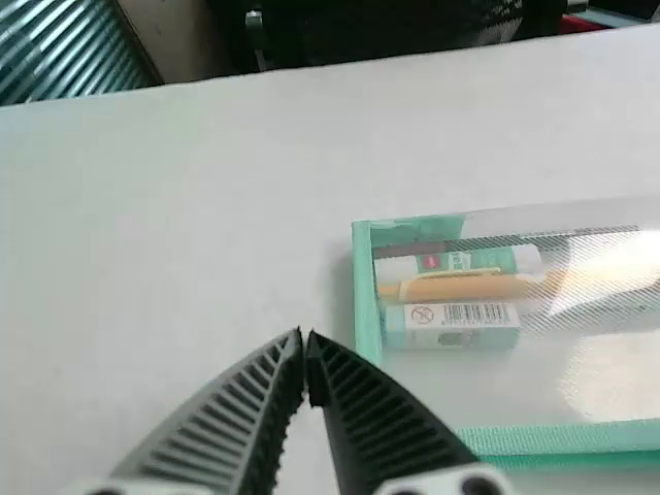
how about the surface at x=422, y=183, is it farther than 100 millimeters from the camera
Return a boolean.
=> true
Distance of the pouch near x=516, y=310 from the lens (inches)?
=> 9.0
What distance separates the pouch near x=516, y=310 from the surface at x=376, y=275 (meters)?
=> 0.073
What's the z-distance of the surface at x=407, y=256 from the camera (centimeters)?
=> 26.3
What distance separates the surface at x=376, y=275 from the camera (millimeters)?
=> 256
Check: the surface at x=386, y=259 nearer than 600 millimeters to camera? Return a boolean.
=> true
